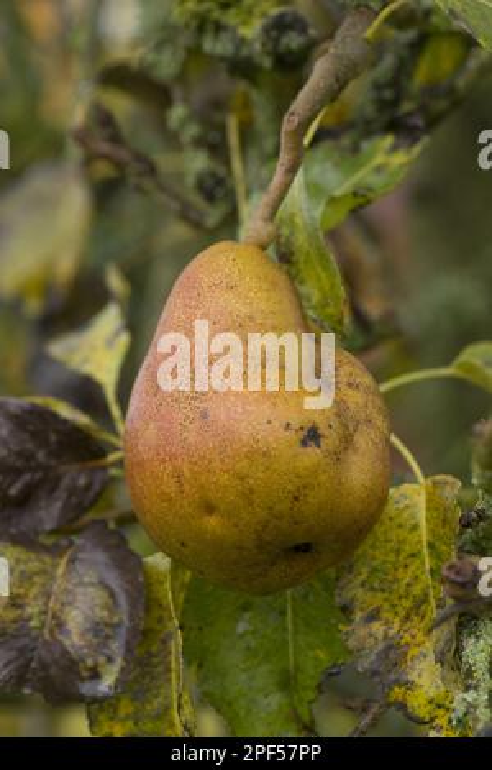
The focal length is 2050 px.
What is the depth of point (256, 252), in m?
0.49
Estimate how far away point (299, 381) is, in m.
0.47
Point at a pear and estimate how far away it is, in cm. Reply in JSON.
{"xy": [253, 442], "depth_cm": 46.3}
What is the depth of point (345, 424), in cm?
47.4
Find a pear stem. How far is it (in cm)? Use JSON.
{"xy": [307, 112], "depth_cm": 49.4}
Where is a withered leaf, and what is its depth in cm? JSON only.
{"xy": [151, 672], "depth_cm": 52.7}
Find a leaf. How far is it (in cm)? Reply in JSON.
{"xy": [404, 598], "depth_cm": 51.1}
